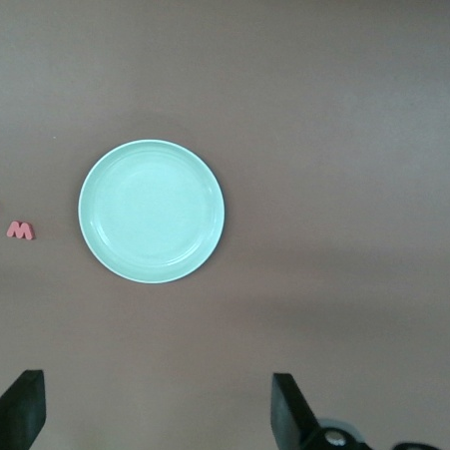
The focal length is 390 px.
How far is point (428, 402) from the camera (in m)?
0.62
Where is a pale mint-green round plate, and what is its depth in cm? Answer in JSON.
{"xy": [150, 202], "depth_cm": 54.5}
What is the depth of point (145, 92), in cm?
51.8
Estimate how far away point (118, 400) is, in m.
0.62
